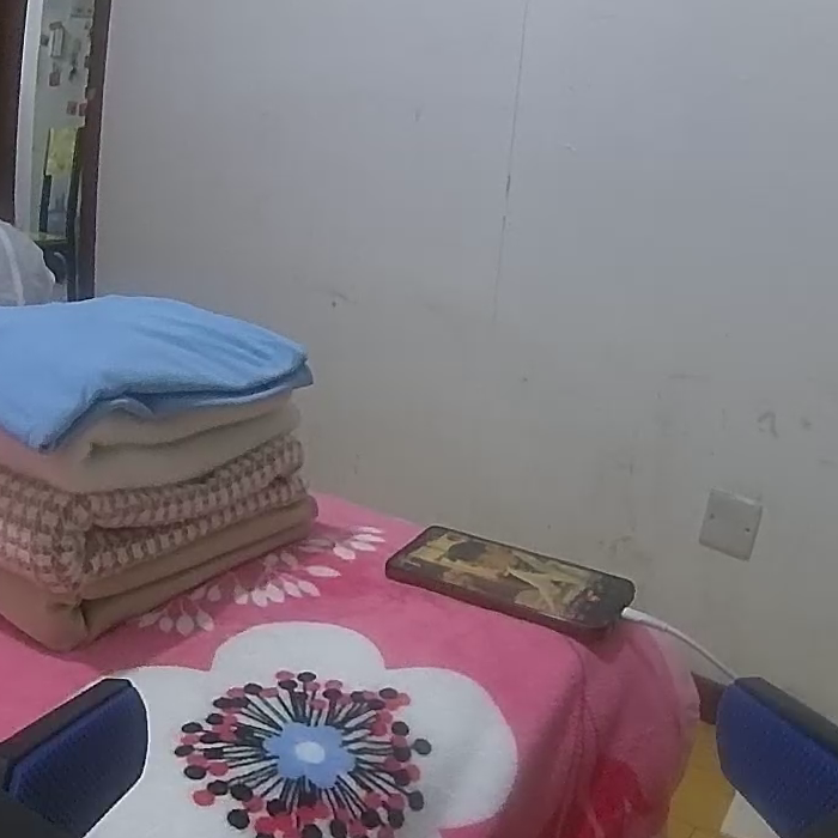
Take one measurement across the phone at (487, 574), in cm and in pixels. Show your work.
Physical size ≈ 15.9 cm
Edges: (400, 549), (622, 614)
Apparent size = √((622 − 400)² + (614 − 549)²) = 231 px
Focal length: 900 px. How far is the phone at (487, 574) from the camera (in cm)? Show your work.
Distance from the camera = focal length × physical size / apparent size = 900 × 15.9 / 231 = 61.9 cm
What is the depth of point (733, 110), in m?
1.105
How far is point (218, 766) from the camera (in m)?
0.400
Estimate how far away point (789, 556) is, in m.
1.204
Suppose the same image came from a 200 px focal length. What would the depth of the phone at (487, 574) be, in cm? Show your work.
Distance from the camera = focal length × physical size / apparent size = 200 × 15.9 / 231 = 13.8 cm
